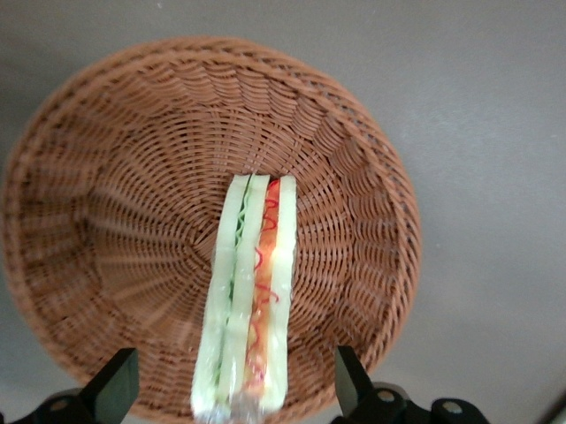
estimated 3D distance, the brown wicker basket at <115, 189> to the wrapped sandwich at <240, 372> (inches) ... 6.8
